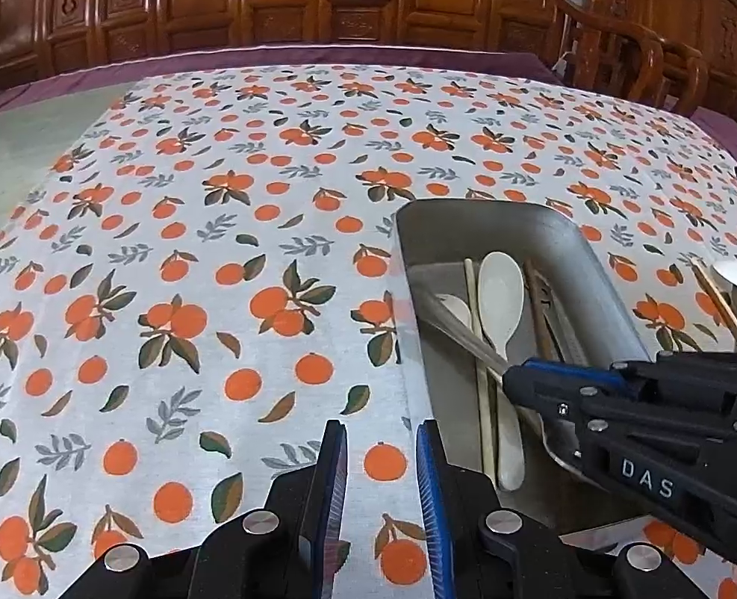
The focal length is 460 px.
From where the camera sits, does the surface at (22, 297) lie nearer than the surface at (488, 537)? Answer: nope
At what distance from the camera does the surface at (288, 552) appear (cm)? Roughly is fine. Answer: 7 centimetres
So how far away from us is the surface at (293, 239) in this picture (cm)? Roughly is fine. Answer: 34 centimetres
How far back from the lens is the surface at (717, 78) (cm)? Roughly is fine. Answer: 113 centimetres
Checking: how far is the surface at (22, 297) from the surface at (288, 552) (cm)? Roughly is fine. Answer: 34 centimetres
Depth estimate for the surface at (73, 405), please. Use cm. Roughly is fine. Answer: 23 centimetres
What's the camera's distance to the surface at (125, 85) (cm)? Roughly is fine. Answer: 62 centimetres
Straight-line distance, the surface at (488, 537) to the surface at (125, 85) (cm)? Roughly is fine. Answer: 79 centimetres
